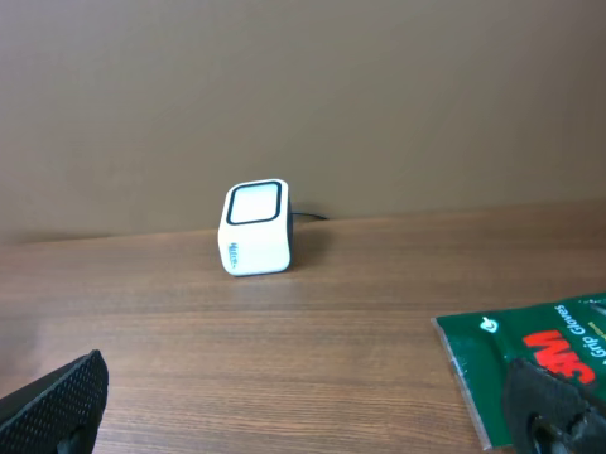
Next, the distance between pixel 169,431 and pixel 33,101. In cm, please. 58.8 cm
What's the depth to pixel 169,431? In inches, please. 12.8 in
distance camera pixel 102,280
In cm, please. 58.5 cm
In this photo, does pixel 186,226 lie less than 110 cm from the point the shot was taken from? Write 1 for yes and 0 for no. 1
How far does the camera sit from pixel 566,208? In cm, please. 55.0 cm
